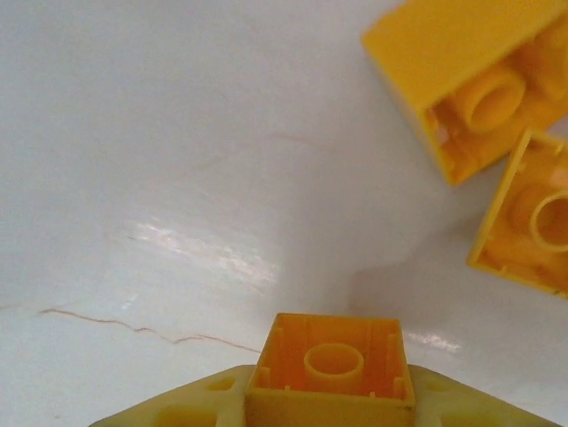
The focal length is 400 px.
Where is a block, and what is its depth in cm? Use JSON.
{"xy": [331, 397], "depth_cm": 7.3}
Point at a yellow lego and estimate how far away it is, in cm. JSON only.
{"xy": [474, 70], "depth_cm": 7.2}
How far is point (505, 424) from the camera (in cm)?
6.6
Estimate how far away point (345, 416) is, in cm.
7.3
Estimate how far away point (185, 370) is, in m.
0.134
